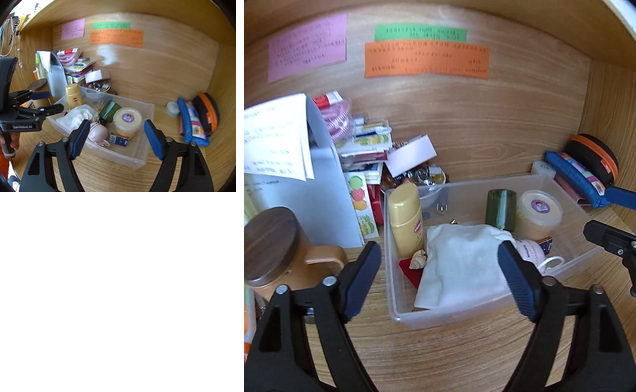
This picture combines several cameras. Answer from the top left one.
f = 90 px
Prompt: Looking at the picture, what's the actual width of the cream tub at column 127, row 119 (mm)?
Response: 66

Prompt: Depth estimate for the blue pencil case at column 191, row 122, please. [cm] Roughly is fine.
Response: 20

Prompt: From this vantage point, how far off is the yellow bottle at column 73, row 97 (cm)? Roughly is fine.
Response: 25

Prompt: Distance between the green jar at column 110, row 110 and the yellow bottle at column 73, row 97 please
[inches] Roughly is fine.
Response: 5

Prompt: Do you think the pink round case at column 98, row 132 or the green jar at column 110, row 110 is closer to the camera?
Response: pink round case

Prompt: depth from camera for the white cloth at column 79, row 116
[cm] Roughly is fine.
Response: 18

